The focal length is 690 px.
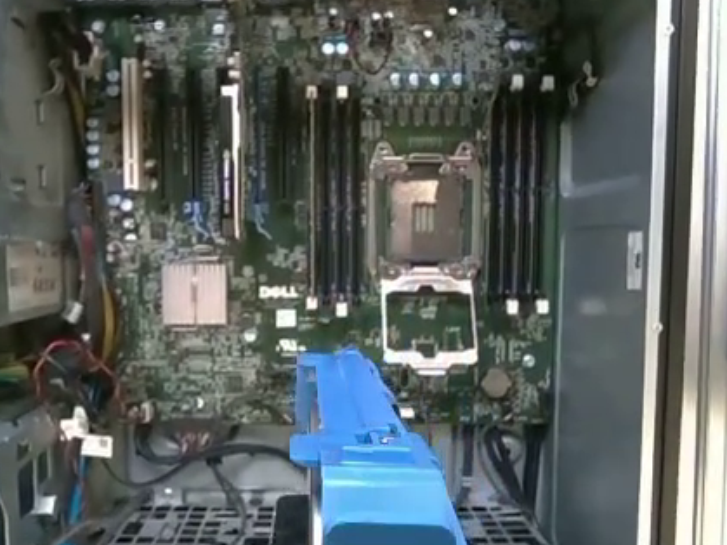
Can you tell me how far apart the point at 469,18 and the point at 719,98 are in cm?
19.3

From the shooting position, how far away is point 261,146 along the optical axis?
46.9 cm

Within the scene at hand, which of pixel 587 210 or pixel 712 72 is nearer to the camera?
pixel 587 210

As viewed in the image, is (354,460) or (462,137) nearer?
(354,460)

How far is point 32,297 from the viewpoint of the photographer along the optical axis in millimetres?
390

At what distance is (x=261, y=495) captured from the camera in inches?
19.25

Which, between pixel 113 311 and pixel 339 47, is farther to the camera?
pixel 339 47

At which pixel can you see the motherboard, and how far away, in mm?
(417,153), 480 mm

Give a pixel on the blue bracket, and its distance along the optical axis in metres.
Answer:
(377, 490), 0.111 metres

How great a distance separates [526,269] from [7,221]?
332 millimetres

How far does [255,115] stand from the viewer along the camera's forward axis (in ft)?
1.539

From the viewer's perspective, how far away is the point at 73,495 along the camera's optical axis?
0.405 metres

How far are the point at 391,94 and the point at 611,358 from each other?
0.729 feet

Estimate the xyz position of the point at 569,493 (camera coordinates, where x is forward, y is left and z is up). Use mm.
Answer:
(464, -138, -148)

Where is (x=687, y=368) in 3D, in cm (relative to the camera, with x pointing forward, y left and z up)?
(53.2, -24.2, -7.3)

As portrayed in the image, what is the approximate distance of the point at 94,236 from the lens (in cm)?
39.8

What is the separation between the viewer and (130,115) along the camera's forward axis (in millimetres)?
454

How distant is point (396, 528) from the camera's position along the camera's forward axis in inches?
3.99

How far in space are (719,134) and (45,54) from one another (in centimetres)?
46.4
